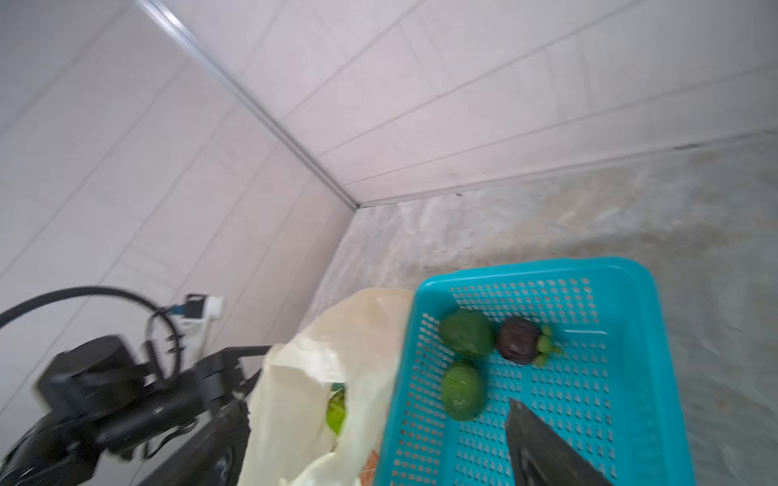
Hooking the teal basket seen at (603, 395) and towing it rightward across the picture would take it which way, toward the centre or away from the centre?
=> Away from the centre
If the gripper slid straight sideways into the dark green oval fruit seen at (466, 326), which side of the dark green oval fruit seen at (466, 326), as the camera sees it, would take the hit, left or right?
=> Left
